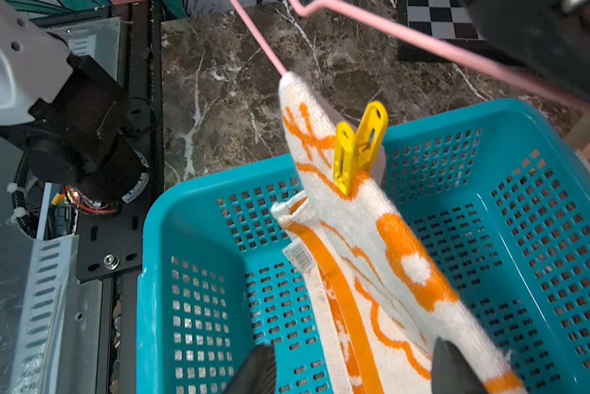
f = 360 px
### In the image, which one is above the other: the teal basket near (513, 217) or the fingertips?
the teal basket near (513, 217)

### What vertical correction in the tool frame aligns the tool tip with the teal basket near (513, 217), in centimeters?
11.9 cm down

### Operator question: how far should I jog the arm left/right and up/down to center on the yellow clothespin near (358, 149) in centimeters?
0.4 cm to the right; 1.4 cm up

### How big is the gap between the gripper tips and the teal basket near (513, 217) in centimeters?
30.5 cm

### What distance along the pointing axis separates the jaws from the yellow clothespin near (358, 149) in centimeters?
9.3 cm

